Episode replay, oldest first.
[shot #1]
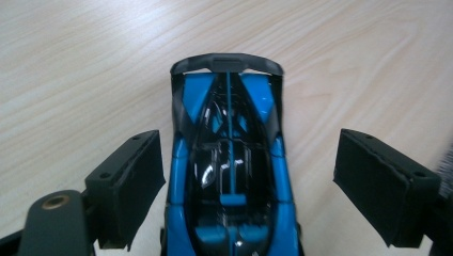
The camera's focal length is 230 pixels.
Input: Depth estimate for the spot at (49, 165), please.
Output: Somewhere near 14.1 cm.
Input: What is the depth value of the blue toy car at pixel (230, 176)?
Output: The depth is 10.9 cm.
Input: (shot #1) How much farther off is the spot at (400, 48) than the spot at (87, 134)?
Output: My estimate is 5.5 cm.
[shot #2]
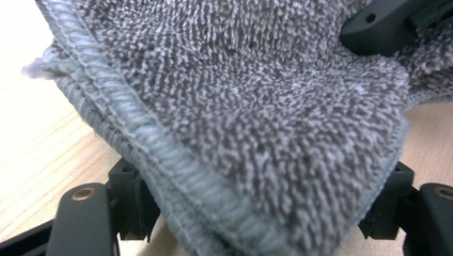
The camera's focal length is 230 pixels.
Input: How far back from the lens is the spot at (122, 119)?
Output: It's about 6.0 cm away.
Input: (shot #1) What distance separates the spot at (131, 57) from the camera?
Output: About 18.2 cm.
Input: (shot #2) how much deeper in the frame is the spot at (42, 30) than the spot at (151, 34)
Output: By about 8.2 cm.
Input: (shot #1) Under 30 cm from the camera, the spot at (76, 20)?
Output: yes
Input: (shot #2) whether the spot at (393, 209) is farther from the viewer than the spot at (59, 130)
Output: no
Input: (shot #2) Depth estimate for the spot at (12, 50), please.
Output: The spot at (12, 50) sits about 14.7 cm away.
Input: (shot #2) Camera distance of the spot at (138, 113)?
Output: About 6.1 cm from the camera.
